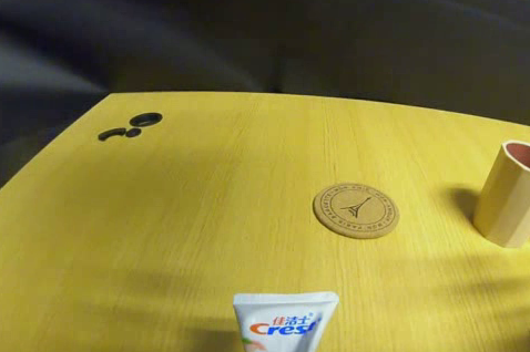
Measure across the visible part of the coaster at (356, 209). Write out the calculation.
Physical span ≈ 9.0 cm
Opposite edges: (315, 199), (396, 222)
Span in the image = sqrt((396 - 315)^2 + (222 - 199)^2) = 84 px
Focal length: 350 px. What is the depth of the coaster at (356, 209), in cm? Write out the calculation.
Depth = focal length * physical span / span in the image = 350 * 9.0 / 84 = 37.5 cm
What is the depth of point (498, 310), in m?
0.269
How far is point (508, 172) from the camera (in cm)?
29.8
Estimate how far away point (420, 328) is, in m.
0.255
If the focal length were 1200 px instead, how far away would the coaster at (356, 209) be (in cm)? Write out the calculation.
Depth = focal length * physical span / span in the image = 1200 * 9.0 / 84 = 128.6 cm
